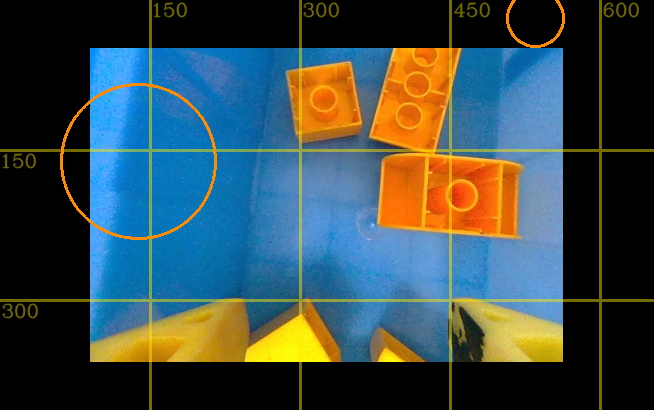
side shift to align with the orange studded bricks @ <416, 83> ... right: 34 millimeters
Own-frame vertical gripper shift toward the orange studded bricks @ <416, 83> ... up
